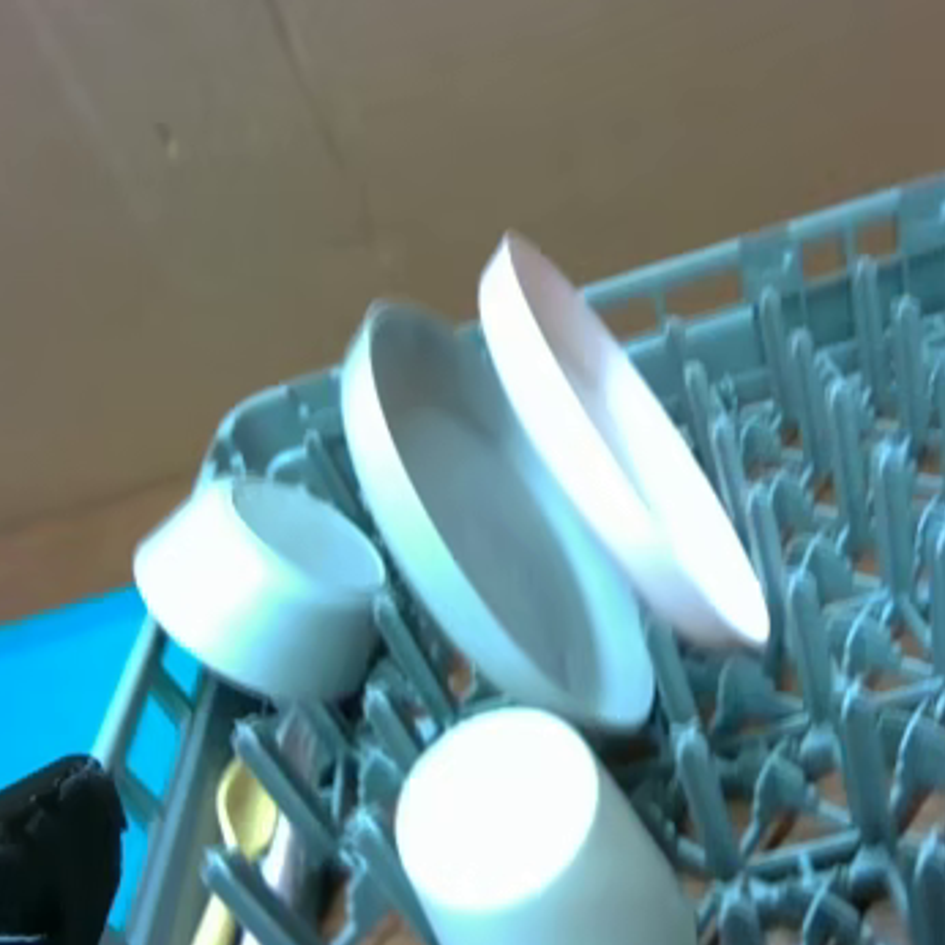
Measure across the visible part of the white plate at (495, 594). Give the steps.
Real size ≈ 15.3 cm
Edge pixels: (358, 334), (609, 728)
Size in pixels = √((609 - 358)² + (728 - 334)²) = 467 px
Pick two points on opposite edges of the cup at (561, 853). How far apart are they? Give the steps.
Real size ≈ 5.9 cm
Edge pixels: (426, 917), (636, 818)
Size in pixels = √((636 - 426)² + (917 - 818)²) = 232 px
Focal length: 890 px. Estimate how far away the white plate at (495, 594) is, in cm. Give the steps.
Depth = focal length × real size / size in pixels = 890 × 15.3 / 467 = 29.2 cm
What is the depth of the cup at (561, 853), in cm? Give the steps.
Depth = focal length × real size / size in pixels = 890 × 5.9 / 232 = 22.6 cm
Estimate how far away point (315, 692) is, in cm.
37.8
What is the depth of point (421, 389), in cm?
34.5
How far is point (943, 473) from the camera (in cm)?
42.7
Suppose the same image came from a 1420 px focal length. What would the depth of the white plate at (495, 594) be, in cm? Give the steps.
Depth = focal length × real size / size in pixels = 1420 × 15.3 / 467 = 46.5 cm
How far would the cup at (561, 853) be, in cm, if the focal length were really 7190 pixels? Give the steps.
Depth = focal length × real size / size in pixels = 7190 × 5.9 / 232 = 182.8 cm
